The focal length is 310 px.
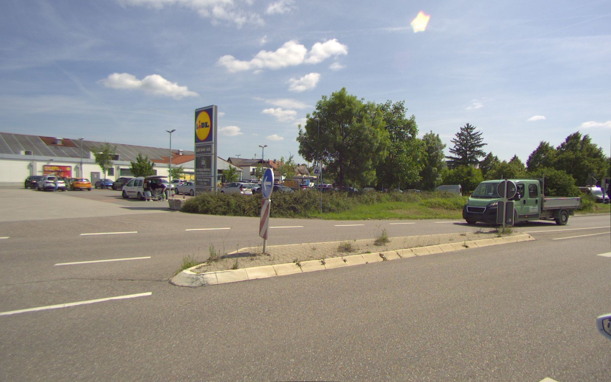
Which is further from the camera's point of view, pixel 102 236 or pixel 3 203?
pixel 3 203

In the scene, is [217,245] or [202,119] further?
[202,119]

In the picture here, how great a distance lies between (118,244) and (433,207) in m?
20.2

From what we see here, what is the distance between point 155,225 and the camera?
36.0ft

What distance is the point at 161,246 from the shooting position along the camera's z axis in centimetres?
750

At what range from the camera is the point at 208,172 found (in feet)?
61.4

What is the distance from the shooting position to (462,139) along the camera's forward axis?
7651 centimetres

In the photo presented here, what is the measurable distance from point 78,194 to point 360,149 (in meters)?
22.8

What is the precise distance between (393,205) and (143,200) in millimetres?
17914

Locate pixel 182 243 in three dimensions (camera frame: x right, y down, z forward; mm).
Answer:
(-3170, 1211, 7929)

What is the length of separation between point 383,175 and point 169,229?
1020 inches

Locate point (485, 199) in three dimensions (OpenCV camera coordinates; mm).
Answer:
(8377, 264, 14778)

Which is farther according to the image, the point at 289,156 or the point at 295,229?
the point at 289,156

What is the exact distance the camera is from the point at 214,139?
18.7 m

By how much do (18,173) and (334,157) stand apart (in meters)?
46.8

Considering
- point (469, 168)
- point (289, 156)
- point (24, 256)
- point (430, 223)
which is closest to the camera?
point (24, 256)

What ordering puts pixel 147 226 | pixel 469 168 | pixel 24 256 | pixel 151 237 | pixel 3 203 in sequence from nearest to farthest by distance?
pixel 24 256 → pixel 151 237 → pixel 147 226 → pixel 3 203 → pixel 469 168

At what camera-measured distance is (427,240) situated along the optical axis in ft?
26.0

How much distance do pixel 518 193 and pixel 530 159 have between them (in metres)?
45.2

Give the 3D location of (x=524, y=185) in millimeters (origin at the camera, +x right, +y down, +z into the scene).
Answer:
(10307, -374, 14922)

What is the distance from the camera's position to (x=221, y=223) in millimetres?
11837

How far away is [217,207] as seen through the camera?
1628 cm

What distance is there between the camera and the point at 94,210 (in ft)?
49.4
